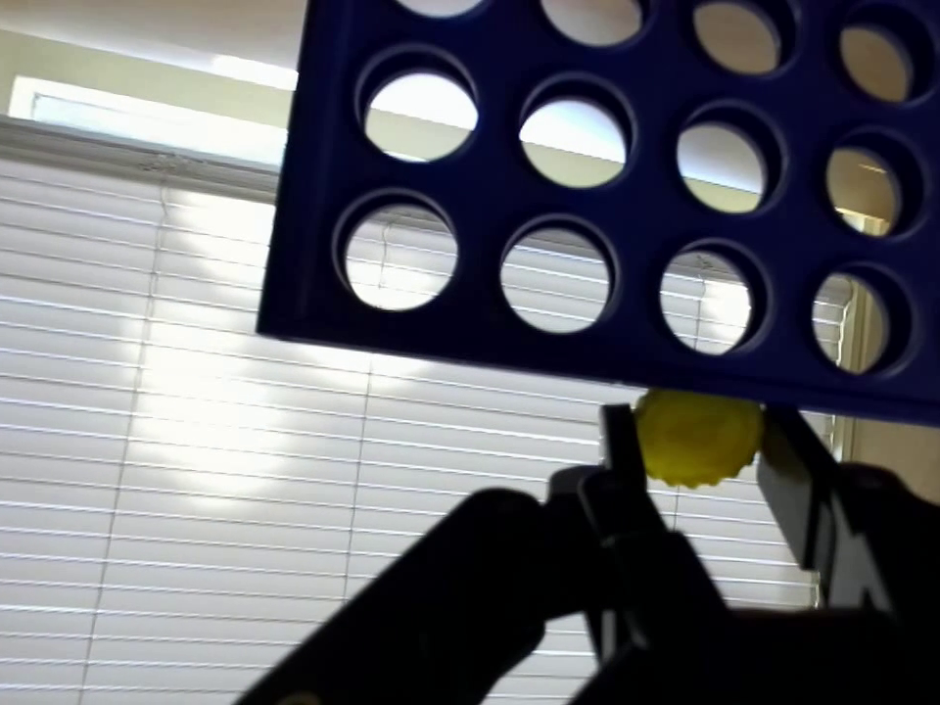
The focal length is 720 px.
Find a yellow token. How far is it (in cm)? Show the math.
Pixel: (700, 429)
Opposite edges: (690, 487), (701, 395)
Span in the image = sqrt((701 - 690)^2 + (487 - 395)^2) = 93 px
Physical span: about 2.0 cm
Depth = focal length * physical span / span in the image = 720 * 2.0 / 93 = 15.5 cm
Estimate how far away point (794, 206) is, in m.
0.162
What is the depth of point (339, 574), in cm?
67.6
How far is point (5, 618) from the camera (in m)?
0.602
